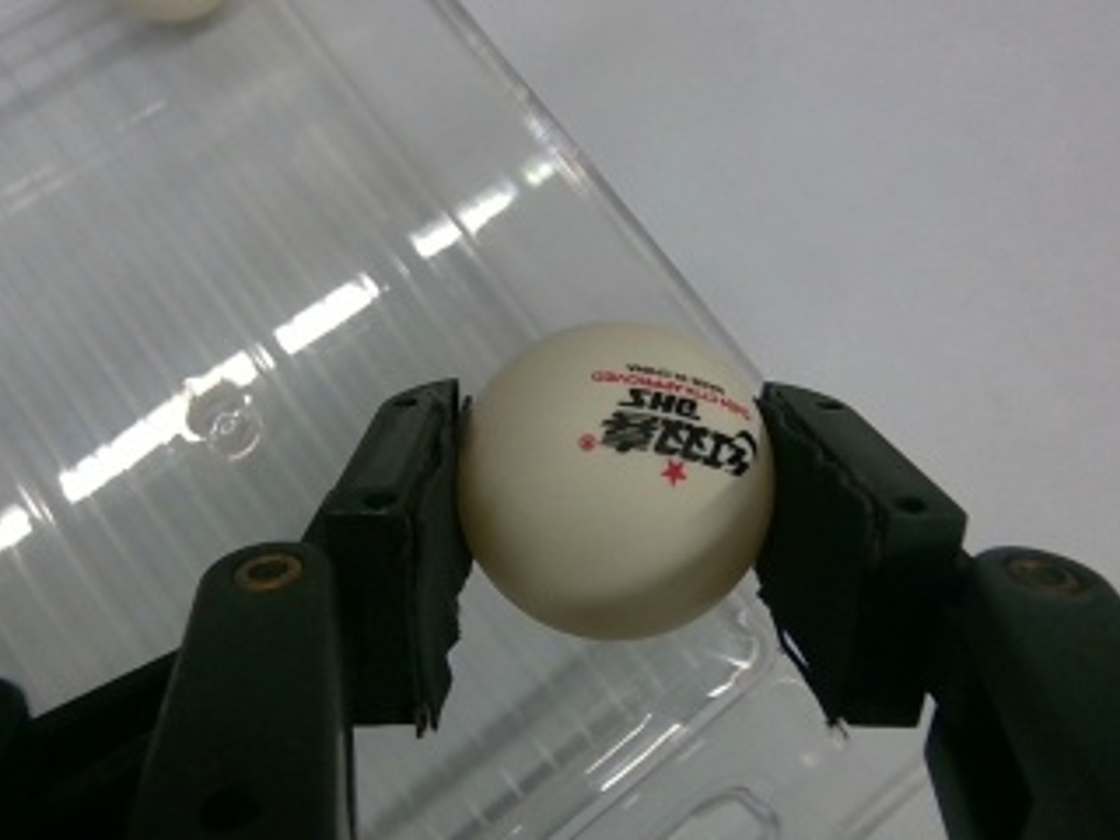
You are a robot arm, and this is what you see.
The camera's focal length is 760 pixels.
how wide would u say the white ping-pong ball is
approximately 4 cm
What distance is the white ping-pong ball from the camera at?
approximately 9 cm
